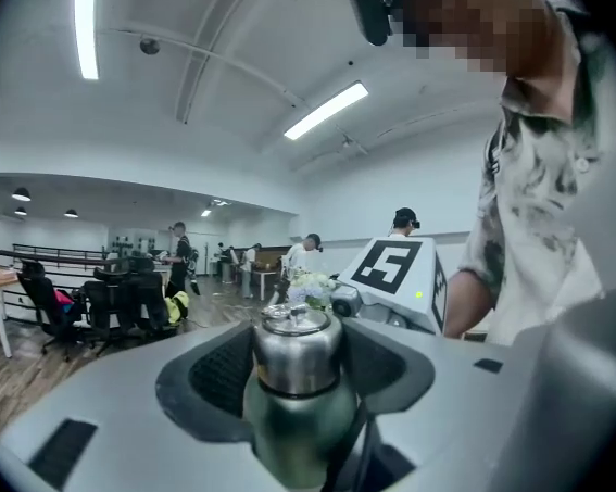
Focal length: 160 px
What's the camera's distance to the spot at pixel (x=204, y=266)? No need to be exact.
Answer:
5.3 m from the camera.
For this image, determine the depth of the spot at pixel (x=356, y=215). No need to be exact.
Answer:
Somewhere near 3.2 m.
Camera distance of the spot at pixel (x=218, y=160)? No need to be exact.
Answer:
Depth: 2.7 m.
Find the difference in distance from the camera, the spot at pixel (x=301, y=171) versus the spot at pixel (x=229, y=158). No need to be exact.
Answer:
By about 1.1 m.
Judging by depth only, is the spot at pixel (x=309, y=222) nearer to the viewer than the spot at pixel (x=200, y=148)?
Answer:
no
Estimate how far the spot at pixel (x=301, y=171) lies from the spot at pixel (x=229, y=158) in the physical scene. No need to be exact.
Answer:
Looks like 1.8 m.
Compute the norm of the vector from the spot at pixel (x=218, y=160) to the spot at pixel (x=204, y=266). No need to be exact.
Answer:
Around 4.1 m, point to point.
